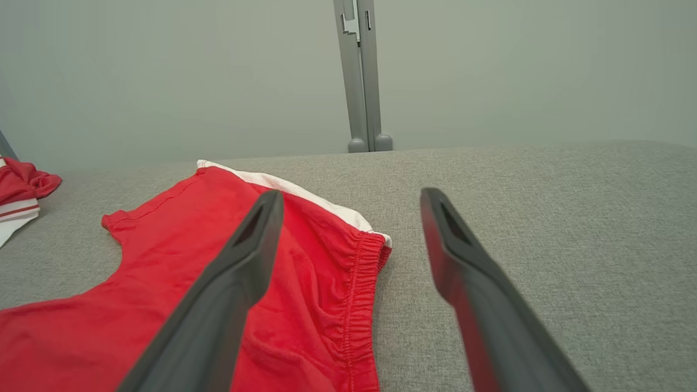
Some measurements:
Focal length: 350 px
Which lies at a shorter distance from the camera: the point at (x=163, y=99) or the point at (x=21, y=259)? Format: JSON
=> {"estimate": "point at (x=21, y=259)"}
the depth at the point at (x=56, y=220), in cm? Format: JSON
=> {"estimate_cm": 38.6}
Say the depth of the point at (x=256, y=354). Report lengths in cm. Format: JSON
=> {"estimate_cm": 20.2}
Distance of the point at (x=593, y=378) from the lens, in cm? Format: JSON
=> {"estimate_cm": 20.1}
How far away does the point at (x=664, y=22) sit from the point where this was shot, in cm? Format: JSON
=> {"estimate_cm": 54.1}
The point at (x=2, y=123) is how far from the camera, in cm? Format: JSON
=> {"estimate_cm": 81.0}
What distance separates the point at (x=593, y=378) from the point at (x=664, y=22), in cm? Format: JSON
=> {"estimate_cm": 63.9}
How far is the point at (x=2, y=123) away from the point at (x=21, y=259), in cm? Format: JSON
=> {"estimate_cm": 76.5}
